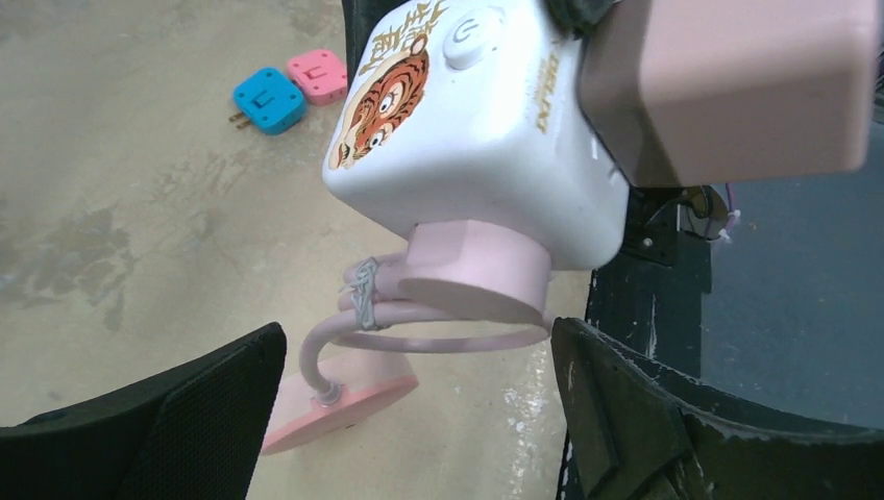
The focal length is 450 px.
Prompt: For someone behind the camera facing the same way, is the blue plug @ (268, 98) on their right-hand side?
Response: no

Prompt: If you had to nudge the blue plug @ (268, 98) out of the gripper's reach, which direction, right or left, in the camera frame would you nudge it?
Response: left

